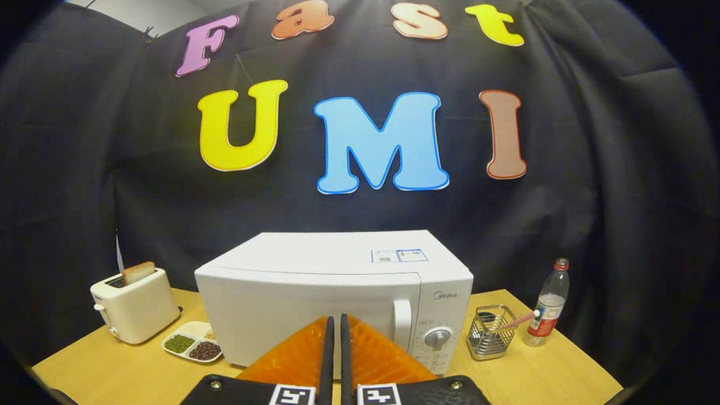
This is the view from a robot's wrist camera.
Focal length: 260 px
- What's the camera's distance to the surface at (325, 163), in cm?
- 68.8cm.
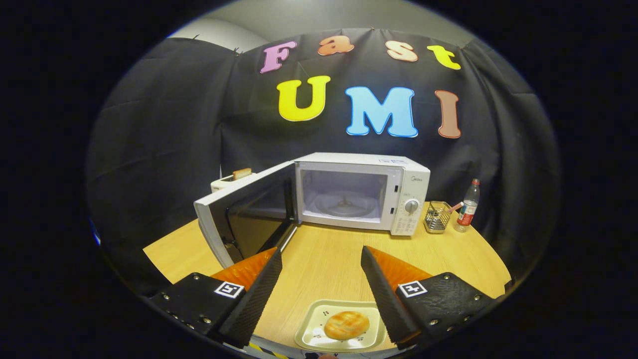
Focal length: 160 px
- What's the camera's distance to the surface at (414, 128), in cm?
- 64.1cm.
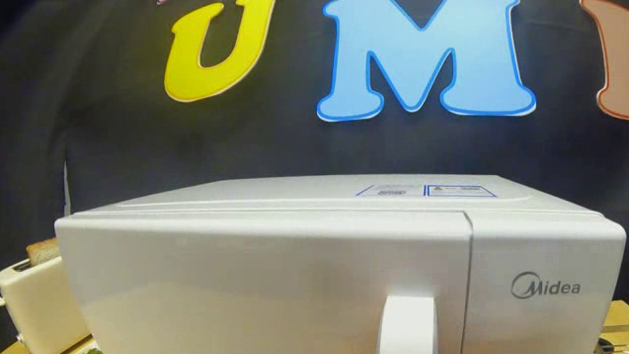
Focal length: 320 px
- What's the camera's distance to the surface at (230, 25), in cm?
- 62.3cm.
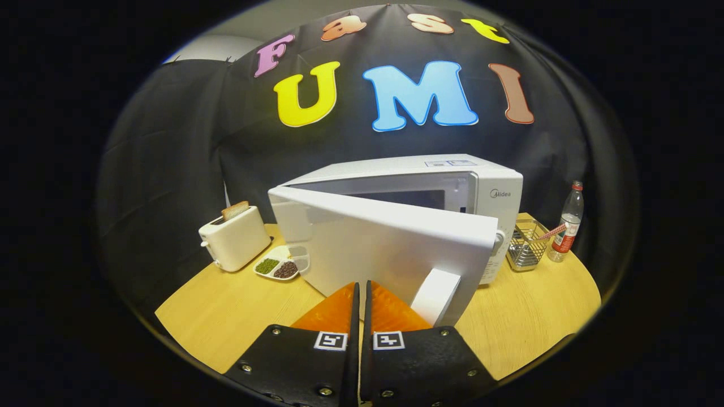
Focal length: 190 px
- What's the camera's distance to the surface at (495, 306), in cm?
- 21.8cm.
